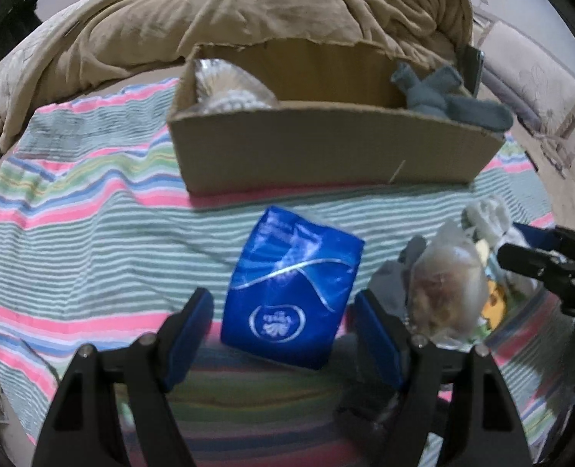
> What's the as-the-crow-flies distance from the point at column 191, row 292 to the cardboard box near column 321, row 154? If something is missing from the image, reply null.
4.0 in
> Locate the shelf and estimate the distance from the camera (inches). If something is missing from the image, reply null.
null
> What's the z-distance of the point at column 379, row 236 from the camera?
5.5 in
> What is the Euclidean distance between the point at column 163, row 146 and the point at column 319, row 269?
6.1 in
